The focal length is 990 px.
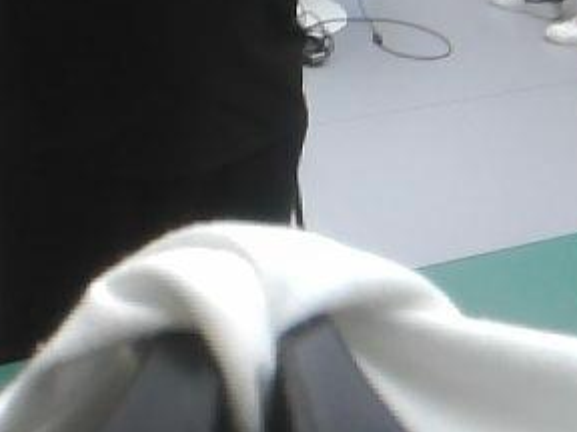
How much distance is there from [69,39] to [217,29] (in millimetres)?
165

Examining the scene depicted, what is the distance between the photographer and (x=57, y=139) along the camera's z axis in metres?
1.113

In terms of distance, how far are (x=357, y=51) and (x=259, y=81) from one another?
2.434m

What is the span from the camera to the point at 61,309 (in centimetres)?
125.3

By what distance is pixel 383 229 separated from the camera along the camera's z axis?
2.576 meters

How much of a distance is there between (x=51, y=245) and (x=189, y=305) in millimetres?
1128

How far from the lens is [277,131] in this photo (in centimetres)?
122.7

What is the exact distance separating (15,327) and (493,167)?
74.82 inches

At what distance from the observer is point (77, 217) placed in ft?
3.852

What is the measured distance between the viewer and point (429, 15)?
3.886 m

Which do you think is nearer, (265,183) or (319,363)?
(319,363)

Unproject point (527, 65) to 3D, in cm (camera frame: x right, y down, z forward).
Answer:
(85.5, -54.2, 354.5)

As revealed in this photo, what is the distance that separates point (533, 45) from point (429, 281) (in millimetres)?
2865

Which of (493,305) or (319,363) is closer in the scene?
(319,363)

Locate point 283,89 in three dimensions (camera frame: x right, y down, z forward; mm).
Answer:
(-6, -156, 1209)

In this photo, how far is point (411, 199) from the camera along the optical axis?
2.722 metres

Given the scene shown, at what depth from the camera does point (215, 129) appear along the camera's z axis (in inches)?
45.66

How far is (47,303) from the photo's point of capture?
4.098ft

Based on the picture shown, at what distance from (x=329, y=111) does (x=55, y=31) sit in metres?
2.107

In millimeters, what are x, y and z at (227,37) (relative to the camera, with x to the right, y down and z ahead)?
(-69, -203, 1108)
